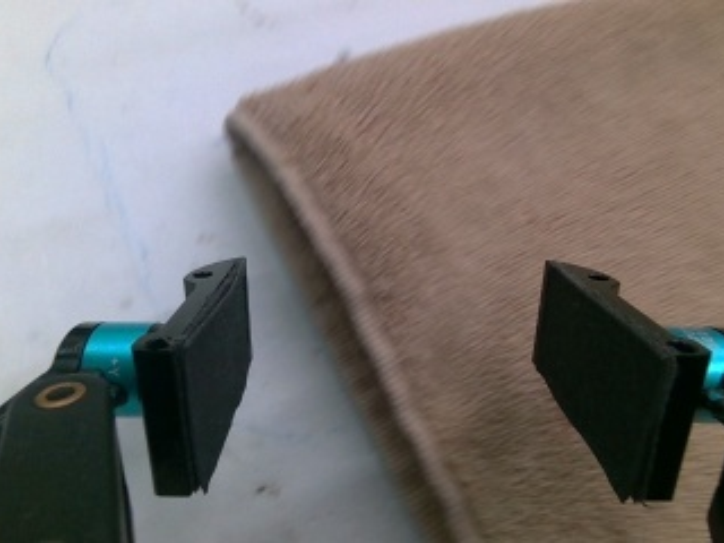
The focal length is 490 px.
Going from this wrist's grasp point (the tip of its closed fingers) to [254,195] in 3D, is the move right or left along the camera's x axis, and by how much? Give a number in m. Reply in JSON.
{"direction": "left", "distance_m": 0.037}

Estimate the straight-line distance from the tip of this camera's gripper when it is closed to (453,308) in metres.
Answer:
0.019

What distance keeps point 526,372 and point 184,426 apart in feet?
0.215

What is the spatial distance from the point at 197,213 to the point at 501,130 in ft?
0.304

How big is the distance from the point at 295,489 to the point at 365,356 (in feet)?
0.109

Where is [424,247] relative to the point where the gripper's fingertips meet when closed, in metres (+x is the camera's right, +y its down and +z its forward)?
(0.010, -0.014, 0.014)

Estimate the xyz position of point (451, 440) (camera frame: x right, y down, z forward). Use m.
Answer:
(0.018, 0.035, 0.102)

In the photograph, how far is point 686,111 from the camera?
0.170m

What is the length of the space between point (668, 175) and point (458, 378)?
3.95 inches

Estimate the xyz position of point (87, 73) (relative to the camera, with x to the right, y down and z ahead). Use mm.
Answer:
(-91, -65, 158)

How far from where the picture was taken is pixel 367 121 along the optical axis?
13.3cm

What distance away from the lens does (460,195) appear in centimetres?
13.7

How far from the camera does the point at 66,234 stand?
127 millimetres

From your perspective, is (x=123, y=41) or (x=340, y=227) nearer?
(x=340, y=227)

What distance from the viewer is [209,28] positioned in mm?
177

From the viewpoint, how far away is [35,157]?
0.139 metres

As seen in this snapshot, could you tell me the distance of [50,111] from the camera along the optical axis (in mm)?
148

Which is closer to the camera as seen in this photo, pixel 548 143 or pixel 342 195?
pixel 342 195

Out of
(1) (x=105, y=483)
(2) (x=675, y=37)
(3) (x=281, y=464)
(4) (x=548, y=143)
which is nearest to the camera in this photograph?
(1) (x=105, y=483)

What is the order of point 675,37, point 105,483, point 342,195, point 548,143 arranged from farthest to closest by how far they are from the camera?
point 675,37
point 548,143
point 342,195
point 105,483

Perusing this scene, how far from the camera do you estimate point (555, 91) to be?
159mm

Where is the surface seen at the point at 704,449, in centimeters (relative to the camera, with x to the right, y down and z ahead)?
(6.7, 3.5, 9.7)

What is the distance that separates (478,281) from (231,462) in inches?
2.81

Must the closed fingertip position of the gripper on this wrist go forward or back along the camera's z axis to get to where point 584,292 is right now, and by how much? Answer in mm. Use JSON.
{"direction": "back", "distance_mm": 28}

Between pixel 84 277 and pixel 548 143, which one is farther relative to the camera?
pixel 548 143

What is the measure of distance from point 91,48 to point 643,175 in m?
0.185

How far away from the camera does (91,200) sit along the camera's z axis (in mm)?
134
